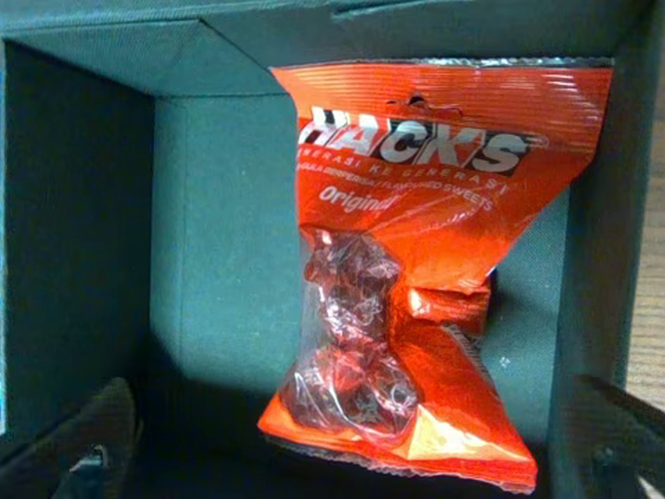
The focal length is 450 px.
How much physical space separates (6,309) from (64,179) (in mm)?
53

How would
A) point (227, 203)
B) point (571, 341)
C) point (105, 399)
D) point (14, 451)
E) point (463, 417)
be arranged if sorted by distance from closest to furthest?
point (14, 451) → point (105, 399) → point (463, 417) → point (571, 341) → point (227, 203)

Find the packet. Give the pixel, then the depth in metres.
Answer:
(416, 277), 0.144 metres

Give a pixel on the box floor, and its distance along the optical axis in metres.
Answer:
(215, 237), 0.219 metres

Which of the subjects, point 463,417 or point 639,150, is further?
point 463,417

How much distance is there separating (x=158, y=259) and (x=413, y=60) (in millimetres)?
156

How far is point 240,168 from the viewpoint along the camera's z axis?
0.213 metres

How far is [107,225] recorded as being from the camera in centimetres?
20.0

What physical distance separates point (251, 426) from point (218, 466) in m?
0.024

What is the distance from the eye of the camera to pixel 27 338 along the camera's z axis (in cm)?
16.7

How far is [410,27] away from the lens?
126 millimetres

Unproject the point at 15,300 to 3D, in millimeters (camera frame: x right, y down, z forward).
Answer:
(-113, 18, 162)

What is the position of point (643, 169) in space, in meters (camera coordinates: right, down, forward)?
(0.073, -0.019, 0.102)

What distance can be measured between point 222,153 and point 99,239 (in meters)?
0.067

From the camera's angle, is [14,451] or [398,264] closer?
[14,451]

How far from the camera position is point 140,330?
22.7cm

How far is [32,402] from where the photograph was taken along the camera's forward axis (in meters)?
0.171

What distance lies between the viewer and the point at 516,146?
0.454ft

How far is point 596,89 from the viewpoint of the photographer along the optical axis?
0.420 feet
